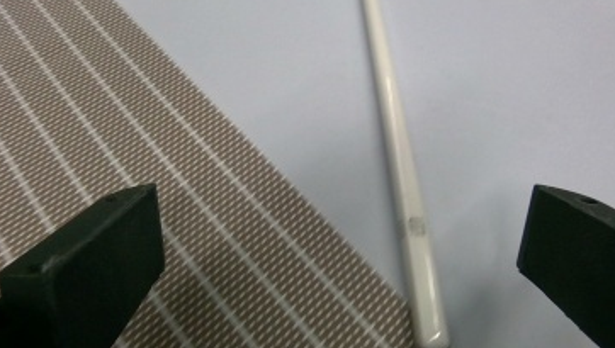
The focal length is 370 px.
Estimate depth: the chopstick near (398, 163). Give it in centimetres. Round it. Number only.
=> 12
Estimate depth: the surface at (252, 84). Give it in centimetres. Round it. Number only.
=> 14
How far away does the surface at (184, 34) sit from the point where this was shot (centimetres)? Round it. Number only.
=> 15
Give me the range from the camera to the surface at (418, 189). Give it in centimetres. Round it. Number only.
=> 12
